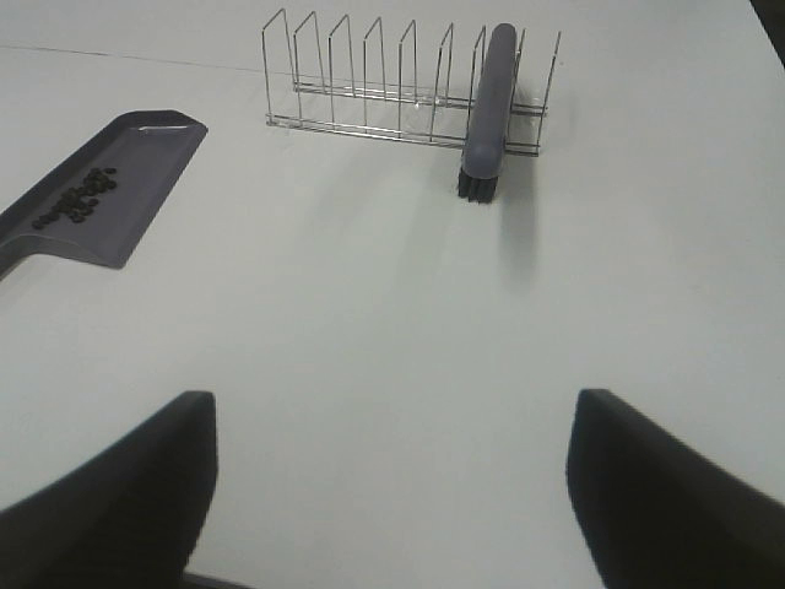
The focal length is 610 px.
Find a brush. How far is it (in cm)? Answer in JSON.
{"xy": [490, 103], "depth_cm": 50.1}
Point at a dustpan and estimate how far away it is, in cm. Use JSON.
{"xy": [135, 185], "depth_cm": 58.9}
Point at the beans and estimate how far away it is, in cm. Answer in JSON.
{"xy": [77, 198], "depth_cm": 57.0}
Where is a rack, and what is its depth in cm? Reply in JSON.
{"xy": [368, 80], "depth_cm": 74.3}
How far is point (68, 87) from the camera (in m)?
0.721
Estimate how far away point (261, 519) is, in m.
0.367
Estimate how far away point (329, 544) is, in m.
0.358
